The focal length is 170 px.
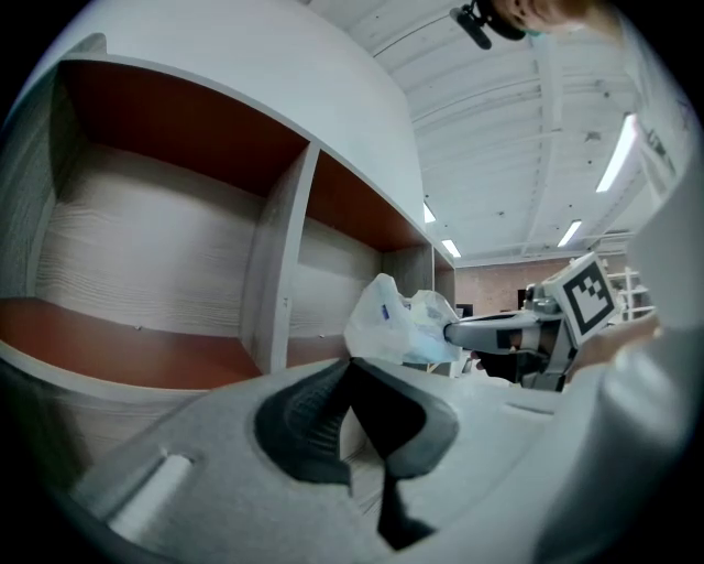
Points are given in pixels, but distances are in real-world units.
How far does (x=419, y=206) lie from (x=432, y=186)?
200.9 centimetres

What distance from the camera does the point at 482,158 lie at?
1.430 meters

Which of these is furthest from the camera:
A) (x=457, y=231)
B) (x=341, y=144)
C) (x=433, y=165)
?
(x=457, y=231)

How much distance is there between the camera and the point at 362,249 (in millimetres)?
370

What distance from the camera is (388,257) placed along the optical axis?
1.361 feet

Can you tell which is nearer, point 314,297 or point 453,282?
point 314,297

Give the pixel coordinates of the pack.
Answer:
[387, 321]

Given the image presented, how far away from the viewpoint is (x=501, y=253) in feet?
12.979

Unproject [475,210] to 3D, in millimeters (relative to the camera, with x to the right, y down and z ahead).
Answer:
(2218, -1259, 2466)

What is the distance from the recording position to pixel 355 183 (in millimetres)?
181

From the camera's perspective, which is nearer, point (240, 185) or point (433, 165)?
point (240, 185)

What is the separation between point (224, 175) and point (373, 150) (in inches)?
17.77

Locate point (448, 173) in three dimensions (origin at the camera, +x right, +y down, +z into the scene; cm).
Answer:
(128.3, -144.2, 182.4)

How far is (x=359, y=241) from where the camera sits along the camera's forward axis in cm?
36.3

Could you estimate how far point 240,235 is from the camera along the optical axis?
193 mm

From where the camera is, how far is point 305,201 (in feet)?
0.400

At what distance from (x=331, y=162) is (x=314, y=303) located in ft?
0.681

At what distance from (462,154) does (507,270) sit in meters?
4.272
